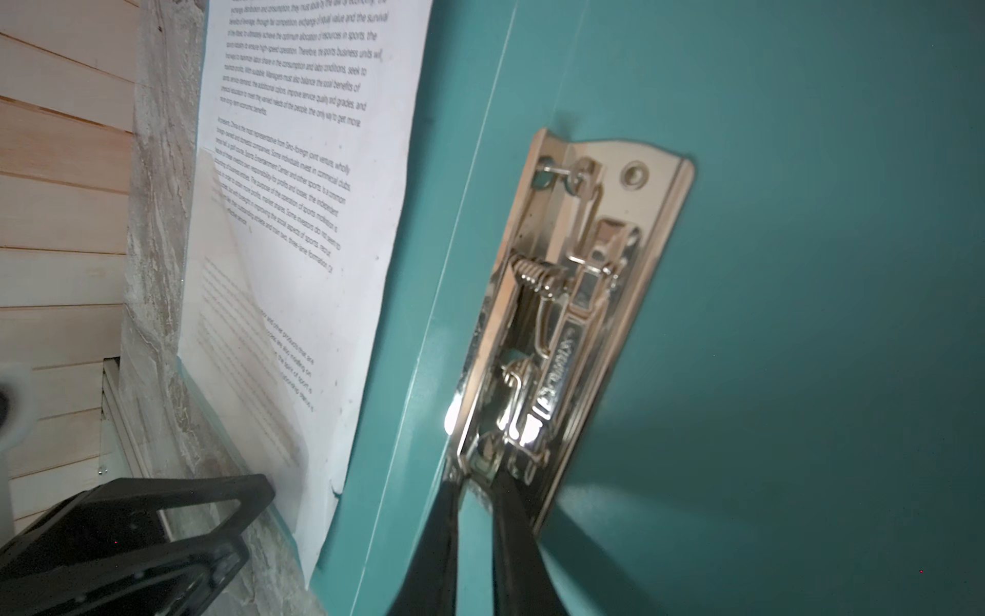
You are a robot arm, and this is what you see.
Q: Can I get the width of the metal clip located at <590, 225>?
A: Somewhere near 4 cm.
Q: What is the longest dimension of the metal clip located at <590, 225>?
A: About 9 cm.
